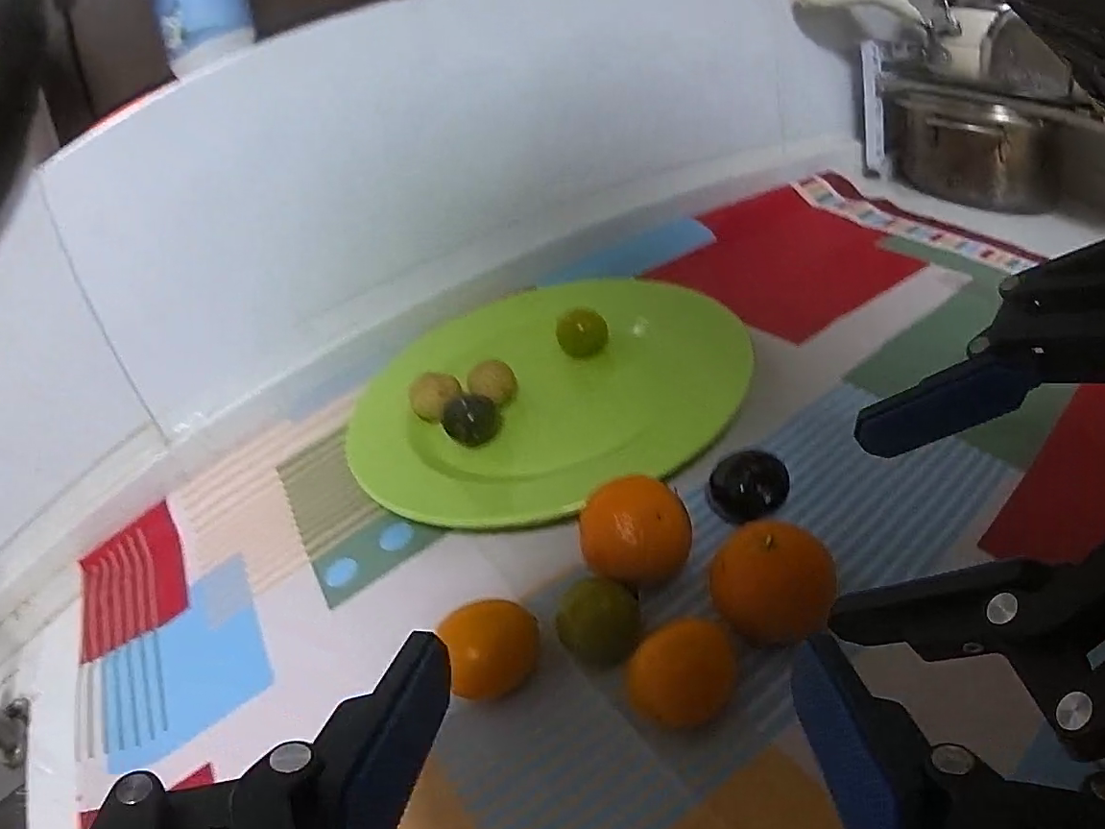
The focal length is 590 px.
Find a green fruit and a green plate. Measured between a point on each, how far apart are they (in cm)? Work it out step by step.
Green fruit: pixel (597, 623), depth ≈ 18.5 cm
Green plate: pixel (639, 406), depth ≈ 29.4 cm
Offset across the image ≈ 8.6 cm
Depth offset = 29.4 - 18.5 = 10.9 cm
Total distance = √(offset across the image² + depth offset²) = √(8.6² + 10.9²) = 13.9 cm
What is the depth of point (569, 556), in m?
0.235
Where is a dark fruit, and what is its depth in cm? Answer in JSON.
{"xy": [747, 484], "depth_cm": 21.7}
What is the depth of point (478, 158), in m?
0.350
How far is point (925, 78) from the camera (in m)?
0.440
